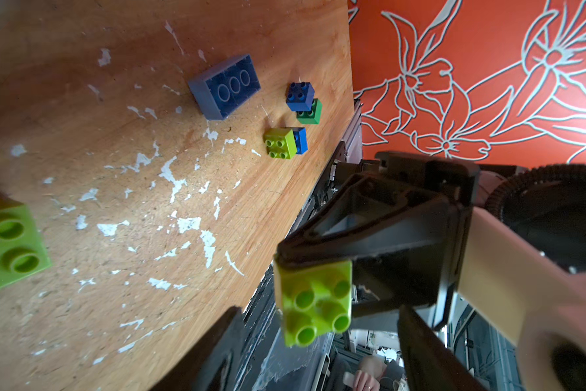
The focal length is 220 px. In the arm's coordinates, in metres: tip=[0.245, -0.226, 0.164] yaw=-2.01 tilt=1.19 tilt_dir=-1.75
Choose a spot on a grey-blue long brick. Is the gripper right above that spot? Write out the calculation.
Grey-blue long brick: at (223, 85)
Spot straight below the gripper: (295, 309)
Gap right in the picture ≈ 0.082 m, after correcting for the viewing angle (in raw pixels, the point is left of the landing spot)
Gap up in the picture ≈ 0.110 m
Picture right, in the arm's axes = (cos(yaw), sin(yaw)) = (cos(-2.01), sin(-2.01)) = (-0.425, -0.905)
Picture up, in the arm's axes = (-sin(yaw), cos(yaw)) = (0.905, -0.425)
Move = gap right * picture right + gap up * picture up = 0.082 * (-0.425, -0.905) + 0.110 * (0.905, -0.425) = (0.065, -0.121) m
Target = tip + move = (0.245, -0.226) + (0.065, -0.121) = (0.310, -0.347) m
Distance to move = sqrt(0.065^2 + (-0.121)^2) = 0.137 m
Lined up (within 0.02 m)? 0.137 >= 0.02, so no
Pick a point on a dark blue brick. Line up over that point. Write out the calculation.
Dark blue brick: at (300, 97)
Spot straight below the gripper: (295, 309)
Gap right in the picture ≈ 0.219 m
Gap up in the picture ≈ 0.121 m
Picture right, in the arm's axes = (cos(yaw), sin(yaw)) = (cos(-2.01), sin(-2.01)) = (-0.425, -0.905)
Picture up, in the arm's axes = (-sin(yaw), cos(yaw)) = (0.905, -0.425)
Move = gap right * picture right + gap up * picture up = 0.219 * (-0.425, -0.905) + 0.121 * (0.905, -0.425) = (0.016, -0.250) m
Target = tip + move = (0.245, -0.226) + (0.016, -0.250) = (0.261, -0.476) m
Distance to move = sqrt(0.016^2 + (-0.250)^2) = 0.251 m
Already lined up (within 0.02 m)? 0.251 >= 0.02, so no
